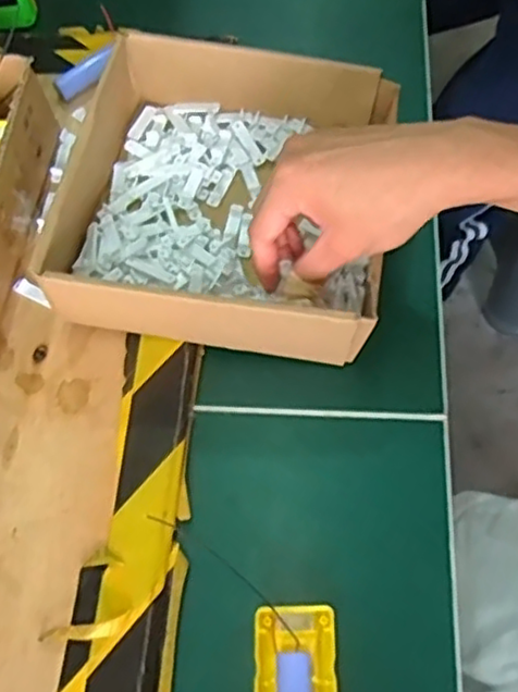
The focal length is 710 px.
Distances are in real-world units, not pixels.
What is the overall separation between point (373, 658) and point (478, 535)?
0.535ft

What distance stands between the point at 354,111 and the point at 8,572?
38.2 centimetres

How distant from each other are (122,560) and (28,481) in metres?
0.08

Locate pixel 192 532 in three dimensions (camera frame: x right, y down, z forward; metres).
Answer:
(-0.040, 0.111, 0.427)

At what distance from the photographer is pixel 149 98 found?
1.774 ft

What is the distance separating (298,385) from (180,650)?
0.559 ft

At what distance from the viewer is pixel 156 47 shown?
0.50 meters

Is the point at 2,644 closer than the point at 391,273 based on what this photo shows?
Yes

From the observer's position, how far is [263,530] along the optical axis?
0.43 meters

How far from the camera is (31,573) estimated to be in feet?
1.36

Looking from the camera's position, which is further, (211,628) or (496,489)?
(496,489)

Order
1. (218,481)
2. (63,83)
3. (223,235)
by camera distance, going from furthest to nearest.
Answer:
(63,83)
(223,235)
(218,481)

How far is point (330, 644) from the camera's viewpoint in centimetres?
38.5

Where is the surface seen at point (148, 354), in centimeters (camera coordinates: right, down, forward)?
(-7.2, 0.5, 46.6)

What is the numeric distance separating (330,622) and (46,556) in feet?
0.54

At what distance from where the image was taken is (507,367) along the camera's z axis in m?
1.23

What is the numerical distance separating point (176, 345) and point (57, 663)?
194 mm

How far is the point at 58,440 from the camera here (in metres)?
0.45

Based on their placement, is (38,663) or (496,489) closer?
(38,663)

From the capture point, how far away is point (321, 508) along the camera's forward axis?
0.43m

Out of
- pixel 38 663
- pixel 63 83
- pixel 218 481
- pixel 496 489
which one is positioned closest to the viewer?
pixel 38 663

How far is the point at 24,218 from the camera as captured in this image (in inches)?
20.21

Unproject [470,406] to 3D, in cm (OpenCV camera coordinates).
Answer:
(36.8, 10.5, 122.9)
